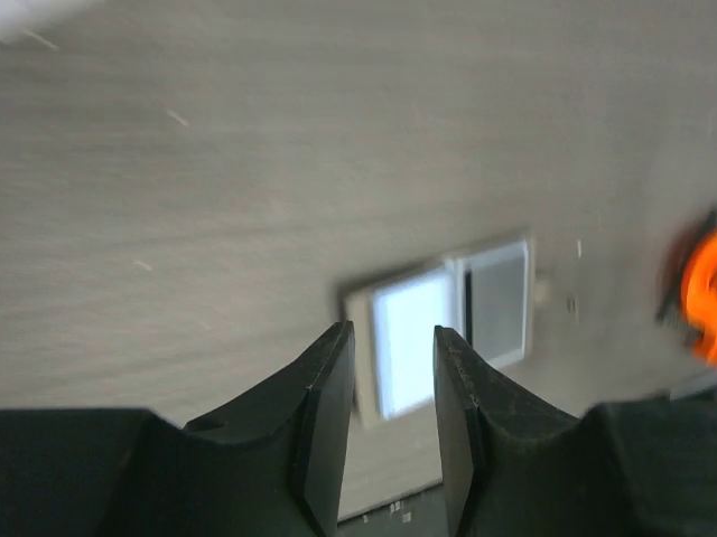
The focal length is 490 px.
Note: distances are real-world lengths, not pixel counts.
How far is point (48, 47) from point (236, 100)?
0.247ft

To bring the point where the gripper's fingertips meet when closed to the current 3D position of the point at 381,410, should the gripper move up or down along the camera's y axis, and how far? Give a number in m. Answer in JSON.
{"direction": "down", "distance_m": 0.079}

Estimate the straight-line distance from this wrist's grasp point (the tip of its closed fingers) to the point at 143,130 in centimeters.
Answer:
15.7

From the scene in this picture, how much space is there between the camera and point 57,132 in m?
0.216

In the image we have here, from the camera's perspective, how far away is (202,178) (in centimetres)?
24.6

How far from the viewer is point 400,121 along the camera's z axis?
28.0 cm

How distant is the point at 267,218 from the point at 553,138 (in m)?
0.210

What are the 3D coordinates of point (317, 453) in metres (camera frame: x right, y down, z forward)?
(-0.007, 0.031, 0.082)

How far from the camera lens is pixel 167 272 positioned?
254 mm

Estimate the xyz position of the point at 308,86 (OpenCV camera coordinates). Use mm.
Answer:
(-25, -94, 252)

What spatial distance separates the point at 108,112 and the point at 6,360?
12.5cm

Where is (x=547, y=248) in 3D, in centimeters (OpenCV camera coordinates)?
(14.8, -1.5, 36.6)

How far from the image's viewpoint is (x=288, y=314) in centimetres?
29.1

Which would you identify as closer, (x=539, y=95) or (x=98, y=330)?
(x=98, y=330)

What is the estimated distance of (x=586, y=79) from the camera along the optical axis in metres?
0.328

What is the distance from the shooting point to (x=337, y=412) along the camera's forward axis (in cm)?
10.8

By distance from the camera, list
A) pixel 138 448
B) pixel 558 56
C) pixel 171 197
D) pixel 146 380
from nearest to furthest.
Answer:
pixel 138 448 < pixel 171 197 < pixel 146 380 < pixel 558 56

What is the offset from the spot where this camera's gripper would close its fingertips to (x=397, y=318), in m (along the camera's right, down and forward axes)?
(0.016, 0.014, 0.164)

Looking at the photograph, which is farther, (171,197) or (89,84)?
(171,197)

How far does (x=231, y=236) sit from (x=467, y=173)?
0.504 ft

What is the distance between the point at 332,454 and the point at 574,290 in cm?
35.1

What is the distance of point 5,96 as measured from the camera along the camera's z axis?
0.206 m

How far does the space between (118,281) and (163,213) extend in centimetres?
4.0

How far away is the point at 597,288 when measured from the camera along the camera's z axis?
0.408m

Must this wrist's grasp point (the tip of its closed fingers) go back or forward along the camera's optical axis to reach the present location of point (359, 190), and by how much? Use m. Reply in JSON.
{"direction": "forward", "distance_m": 0.135}

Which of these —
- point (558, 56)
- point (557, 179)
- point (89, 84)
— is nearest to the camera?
point (89, 84)
